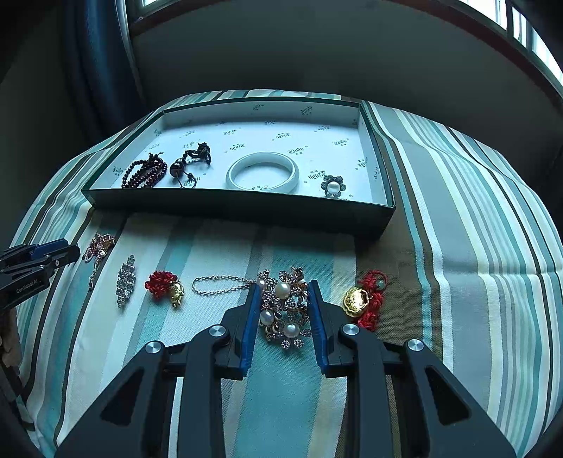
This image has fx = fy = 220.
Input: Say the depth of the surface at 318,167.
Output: 8.4 in
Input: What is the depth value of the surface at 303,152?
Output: 9.1 in
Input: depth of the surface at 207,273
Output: 5.8 in
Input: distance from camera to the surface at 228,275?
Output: 5.8 in
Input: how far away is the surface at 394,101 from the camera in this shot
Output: 21.8 in
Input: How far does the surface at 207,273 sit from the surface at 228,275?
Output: 0.7 in
